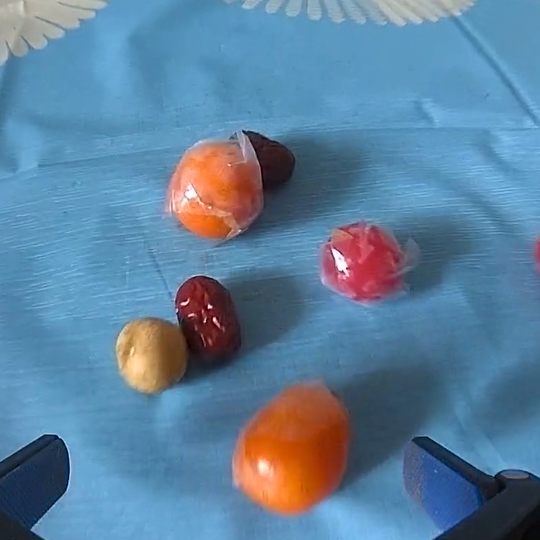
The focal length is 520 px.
Please work out how wide the orange fruit at pixel [289, 452] is. In cm, please. No need to be exact. Reply in plain English.
Around 4 cm, I'd say.
